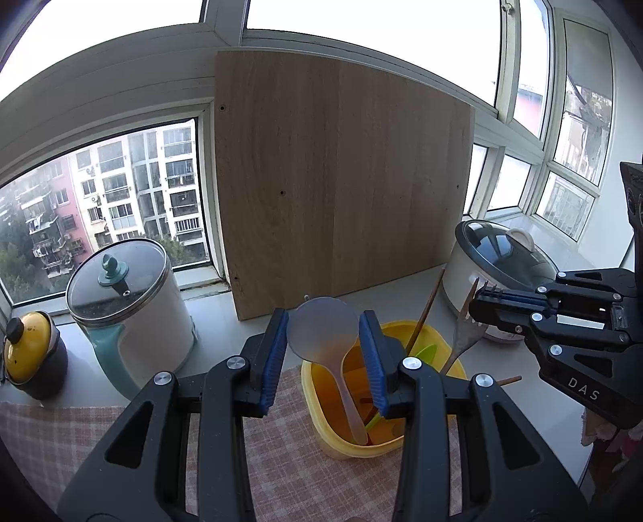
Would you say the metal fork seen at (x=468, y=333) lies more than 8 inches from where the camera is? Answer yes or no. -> no
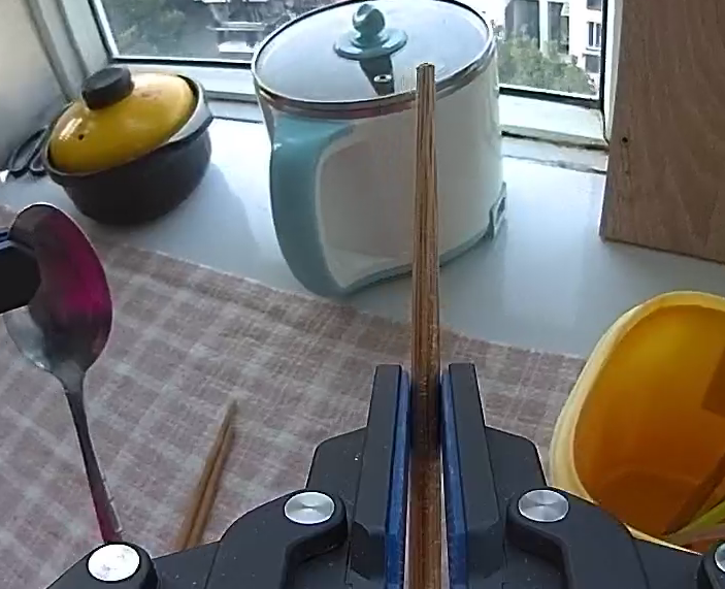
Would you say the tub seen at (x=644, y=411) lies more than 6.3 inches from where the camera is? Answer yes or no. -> yes
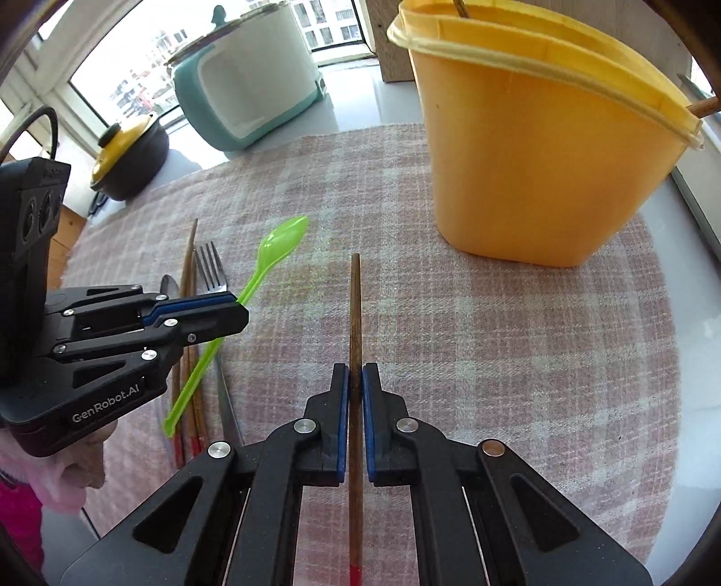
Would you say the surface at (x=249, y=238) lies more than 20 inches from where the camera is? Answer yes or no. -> no
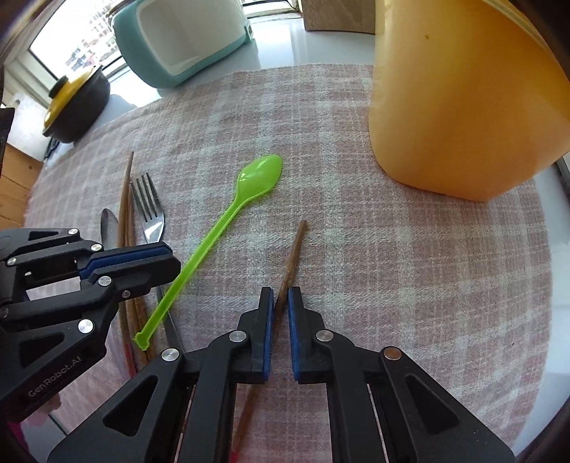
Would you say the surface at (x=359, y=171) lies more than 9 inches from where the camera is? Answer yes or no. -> no
